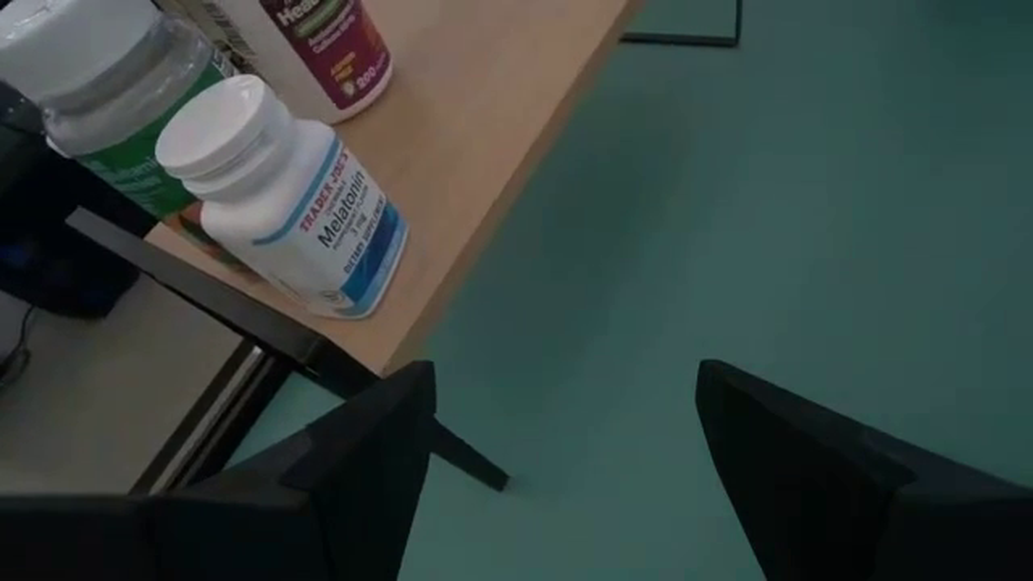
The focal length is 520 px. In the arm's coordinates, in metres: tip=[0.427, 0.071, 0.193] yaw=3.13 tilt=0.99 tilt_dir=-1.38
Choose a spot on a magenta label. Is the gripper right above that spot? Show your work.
Magenta label: at (331, 41)
Spot straight below the gripper: (656, 544)
Gap right in the picture ≈ -0.108 m
Gap up in the picture ≈ 0.199 m
Picture right, in the arm's axes = (cos(yaw), sin(yaw)) = (cos(3.13), sin(3.13)) = (-1.000, 0.012)
Picture up, in the arm's axes = (-sin(yaw), cos(yaw)) = (-0.012, -1.000)
Move = gap right × picture right + gap up × picture up = -0.108 × (-1.000, 0.012) + 0.199 × (-0.012, -1.000) = (0.106, -0.200) m
Goal = tip + move = (0.427, 0.071) + (0.106, -0.200) = (0.533, -0.129) m
Distance to move = √(0.106² + (-0.200)²) = 0.226 m
Lined up (within 0.02 m)? 0.226 ≥ 0.02, so no
